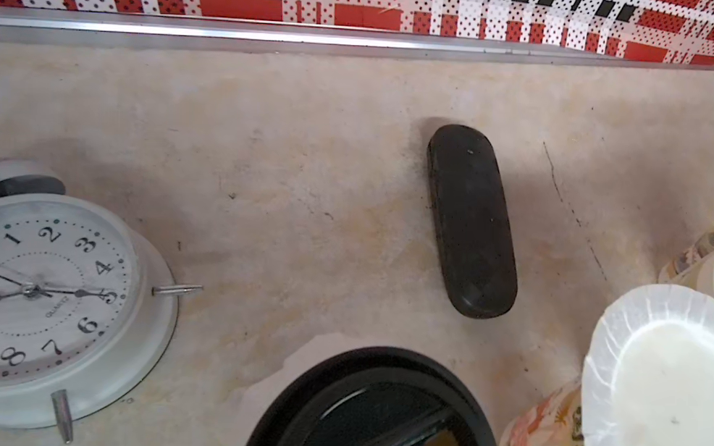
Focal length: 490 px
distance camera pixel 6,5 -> about 479 mm
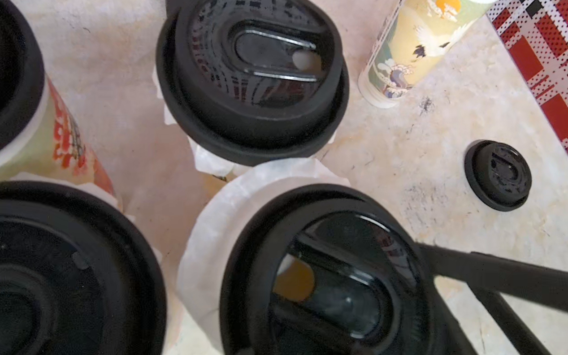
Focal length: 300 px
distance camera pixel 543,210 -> about 373 mm
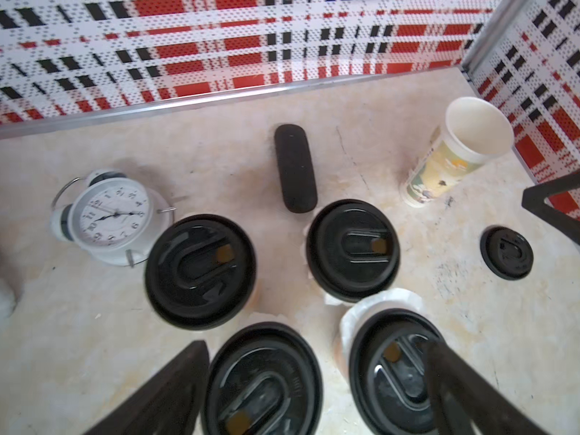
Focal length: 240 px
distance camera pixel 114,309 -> about 366 mm
